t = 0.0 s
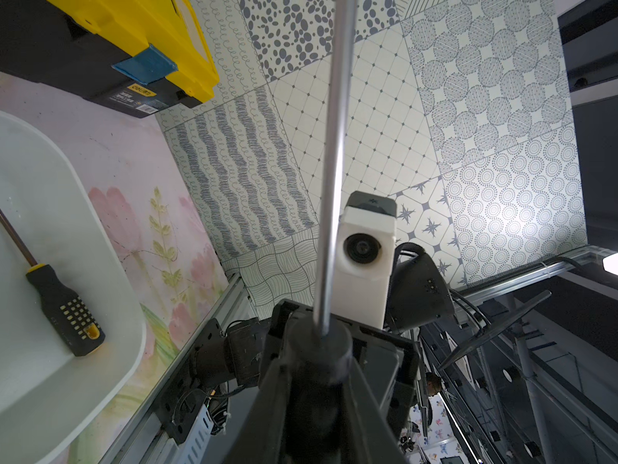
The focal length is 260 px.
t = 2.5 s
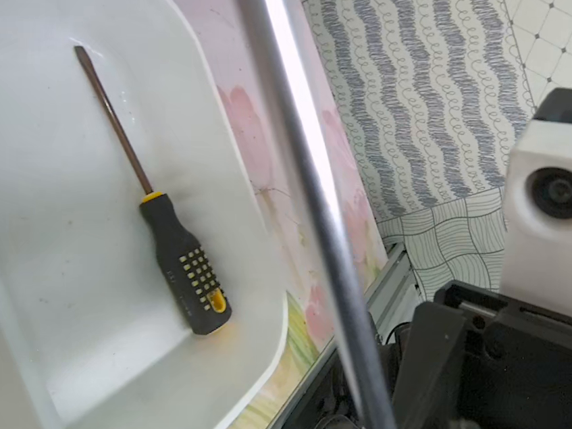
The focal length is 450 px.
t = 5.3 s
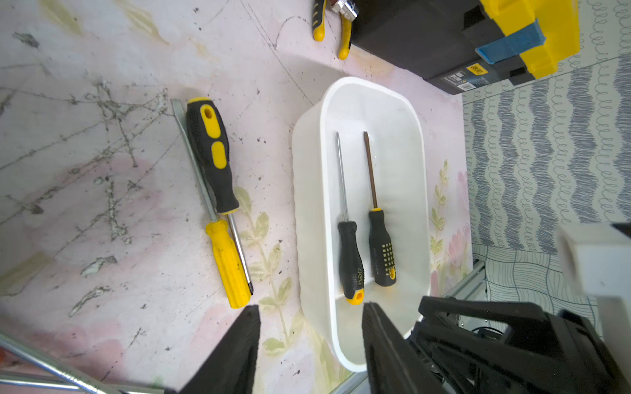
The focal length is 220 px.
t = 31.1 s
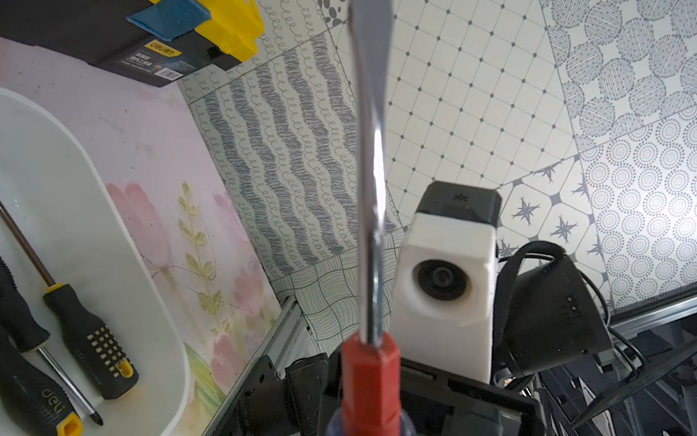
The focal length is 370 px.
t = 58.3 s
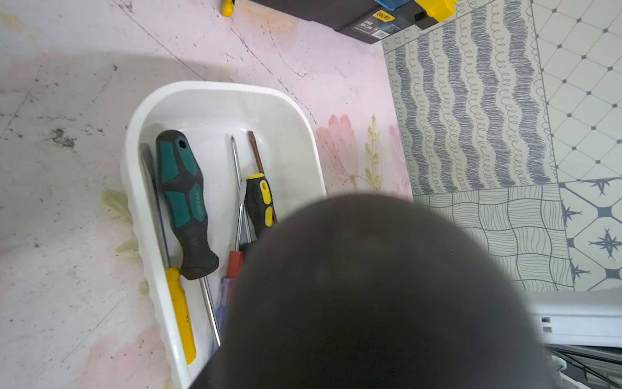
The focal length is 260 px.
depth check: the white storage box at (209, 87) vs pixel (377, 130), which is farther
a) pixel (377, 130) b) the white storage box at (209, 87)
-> a
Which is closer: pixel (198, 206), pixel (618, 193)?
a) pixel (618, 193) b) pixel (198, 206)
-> b
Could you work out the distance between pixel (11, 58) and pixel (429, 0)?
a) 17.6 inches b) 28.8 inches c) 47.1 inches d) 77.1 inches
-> a
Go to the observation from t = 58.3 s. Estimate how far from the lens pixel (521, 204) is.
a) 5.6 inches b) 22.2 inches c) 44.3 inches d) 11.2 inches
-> b
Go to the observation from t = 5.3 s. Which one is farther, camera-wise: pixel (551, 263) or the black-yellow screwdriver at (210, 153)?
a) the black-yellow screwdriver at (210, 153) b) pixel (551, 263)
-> b
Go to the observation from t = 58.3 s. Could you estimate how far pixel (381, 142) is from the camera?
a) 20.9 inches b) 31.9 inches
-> a
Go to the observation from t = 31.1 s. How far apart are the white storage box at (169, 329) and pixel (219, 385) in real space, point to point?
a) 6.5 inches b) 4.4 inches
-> a
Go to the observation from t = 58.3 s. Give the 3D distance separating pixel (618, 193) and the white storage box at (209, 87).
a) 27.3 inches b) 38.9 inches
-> a
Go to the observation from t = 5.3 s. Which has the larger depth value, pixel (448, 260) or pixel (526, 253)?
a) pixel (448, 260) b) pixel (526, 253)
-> b
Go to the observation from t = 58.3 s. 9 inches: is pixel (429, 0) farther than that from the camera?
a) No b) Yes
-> b
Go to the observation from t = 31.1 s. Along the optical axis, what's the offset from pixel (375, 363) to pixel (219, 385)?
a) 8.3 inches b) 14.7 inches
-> b
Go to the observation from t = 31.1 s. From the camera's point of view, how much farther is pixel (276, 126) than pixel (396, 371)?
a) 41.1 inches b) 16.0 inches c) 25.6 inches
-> c
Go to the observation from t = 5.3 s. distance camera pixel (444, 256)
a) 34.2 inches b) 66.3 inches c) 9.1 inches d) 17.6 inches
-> d
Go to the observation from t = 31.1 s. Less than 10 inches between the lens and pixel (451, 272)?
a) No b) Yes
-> b
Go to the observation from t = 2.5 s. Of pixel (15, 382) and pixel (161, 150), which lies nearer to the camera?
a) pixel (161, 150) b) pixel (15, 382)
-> b
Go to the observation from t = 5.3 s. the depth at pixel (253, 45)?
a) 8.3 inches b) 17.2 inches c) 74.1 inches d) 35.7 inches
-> a
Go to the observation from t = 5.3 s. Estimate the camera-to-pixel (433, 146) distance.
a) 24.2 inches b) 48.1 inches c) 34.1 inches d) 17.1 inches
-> d
